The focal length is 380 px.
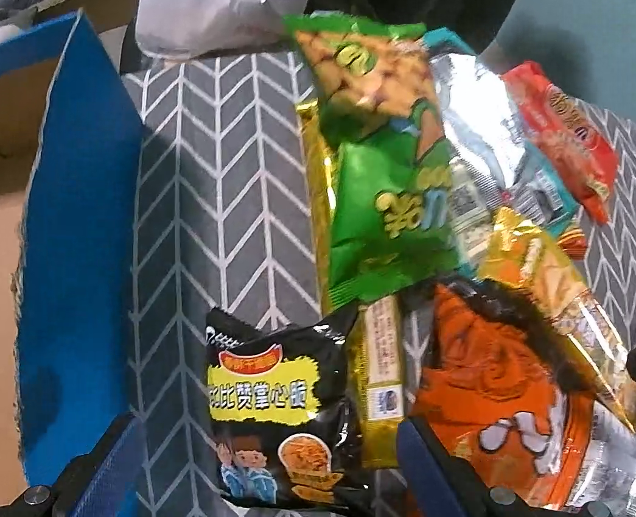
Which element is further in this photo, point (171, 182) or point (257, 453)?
point (171, 182)

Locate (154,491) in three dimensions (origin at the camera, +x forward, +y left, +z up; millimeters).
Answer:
(174, 94, -136)

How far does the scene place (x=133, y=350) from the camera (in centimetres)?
20.8

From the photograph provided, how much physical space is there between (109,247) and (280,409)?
0.127 meters

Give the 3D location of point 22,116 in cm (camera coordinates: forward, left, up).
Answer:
(18.2, 19.1, 10.7)

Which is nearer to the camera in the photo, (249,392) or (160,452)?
(249,392)

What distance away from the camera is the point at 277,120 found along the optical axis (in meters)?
0.263

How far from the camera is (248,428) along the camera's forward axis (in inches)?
6.05

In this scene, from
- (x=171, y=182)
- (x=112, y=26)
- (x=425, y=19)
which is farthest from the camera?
(x=112, y=26)

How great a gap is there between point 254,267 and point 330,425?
0.116 metres

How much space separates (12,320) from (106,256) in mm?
114

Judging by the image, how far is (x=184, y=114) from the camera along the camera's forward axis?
256 mm

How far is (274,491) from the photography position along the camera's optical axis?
0.486 feet

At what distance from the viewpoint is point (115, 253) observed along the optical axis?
19.3 centimetres

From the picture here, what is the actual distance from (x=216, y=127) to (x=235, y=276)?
4.47 inches

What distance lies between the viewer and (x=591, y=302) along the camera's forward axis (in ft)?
0.512

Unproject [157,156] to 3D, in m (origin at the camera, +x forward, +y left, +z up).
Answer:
(0.245, 0.111, 0.076)

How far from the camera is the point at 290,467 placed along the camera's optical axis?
0.146 m

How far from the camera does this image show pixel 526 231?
6.33 inches

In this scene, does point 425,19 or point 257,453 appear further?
point 425,19

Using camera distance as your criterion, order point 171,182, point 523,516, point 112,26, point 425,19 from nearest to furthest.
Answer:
point 523,516
point 171,182
point 425,19
point 112,26

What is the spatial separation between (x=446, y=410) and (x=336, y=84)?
0.448 feet

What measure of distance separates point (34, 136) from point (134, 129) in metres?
0.083
